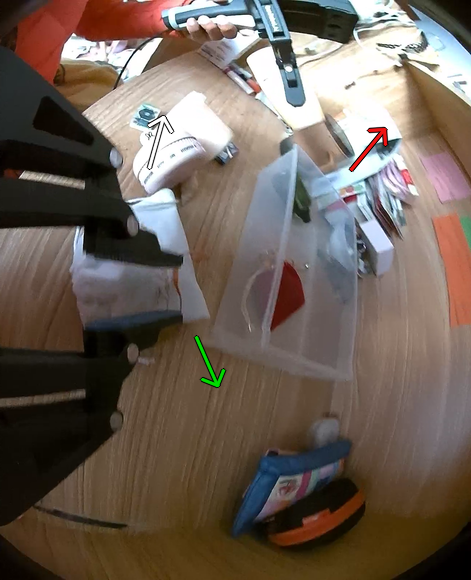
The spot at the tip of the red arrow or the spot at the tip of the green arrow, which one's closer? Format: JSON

{"answer": "spot at the tip of the green arrow"}

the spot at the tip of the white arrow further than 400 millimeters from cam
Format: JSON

{"answer": false}

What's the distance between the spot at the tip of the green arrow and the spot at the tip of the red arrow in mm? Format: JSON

{"answer_mm": 456}

